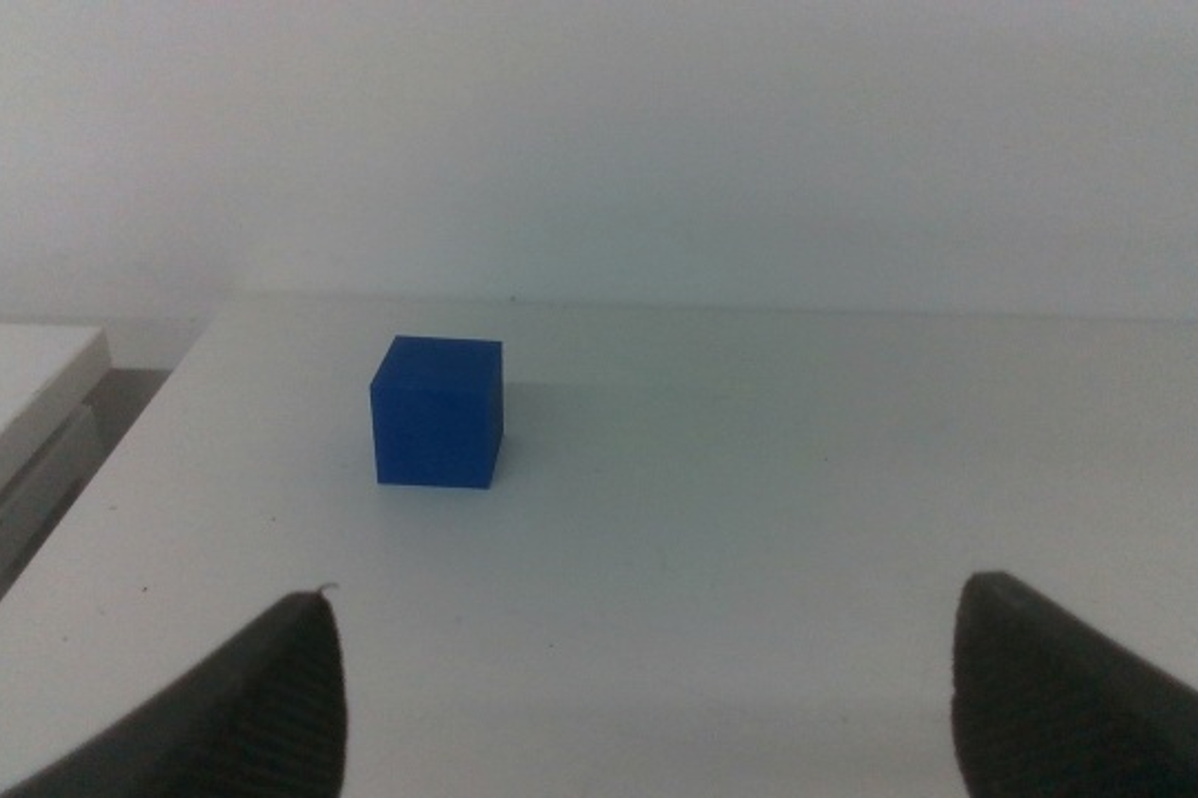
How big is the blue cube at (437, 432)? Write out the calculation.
Actual size ≈ 6.8 cm
Endpoints: (437, 340), (437, 484)
Size in the image = 484 - 340 = 144 px
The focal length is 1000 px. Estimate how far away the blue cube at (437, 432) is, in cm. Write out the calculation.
Distance = focal length * actual size / size in the image = 1000 * 6.8 / 144 = 47.2 cm
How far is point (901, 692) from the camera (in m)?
0.355
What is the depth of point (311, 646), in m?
0.107
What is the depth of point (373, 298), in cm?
63.4
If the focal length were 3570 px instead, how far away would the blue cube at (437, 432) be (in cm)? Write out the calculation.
Distance = focal length * actual size / size in the image = 3570 * 6.8 / 144 = 168.6 cm
